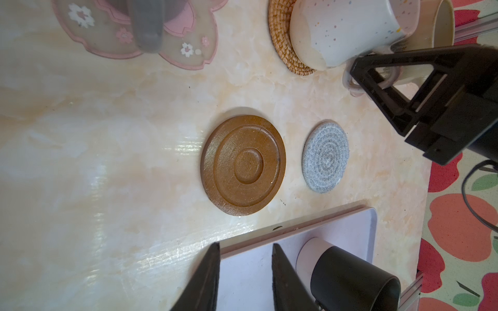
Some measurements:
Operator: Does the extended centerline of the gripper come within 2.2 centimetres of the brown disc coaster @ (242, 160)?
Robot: Yes.
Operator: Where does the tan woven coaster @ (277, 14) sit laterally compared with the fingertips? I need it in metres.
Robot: Estimate: 0.041 metres right.
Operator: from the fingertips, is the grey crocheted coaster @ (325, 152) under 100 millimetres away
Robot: No.
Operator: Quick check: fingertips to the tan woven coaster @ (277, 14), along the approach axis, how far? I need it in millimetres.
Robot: About 188 millimetres, forward only.
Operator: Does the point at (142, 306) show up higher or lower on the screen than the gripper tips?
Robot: The point at (142, 306) is lower in the picture.
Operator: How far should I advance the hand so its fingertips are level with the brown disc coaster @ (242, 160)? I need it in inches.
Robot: It's 4.6 inches.
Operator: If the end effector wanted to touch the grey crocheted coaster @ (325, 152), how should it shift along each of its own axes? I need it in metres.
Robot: Shift 0.128 metres right, 0.035 metres down and 0.180 metres forward.
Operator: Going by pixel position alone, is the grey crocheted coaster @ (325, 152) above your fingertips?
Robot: Yes.
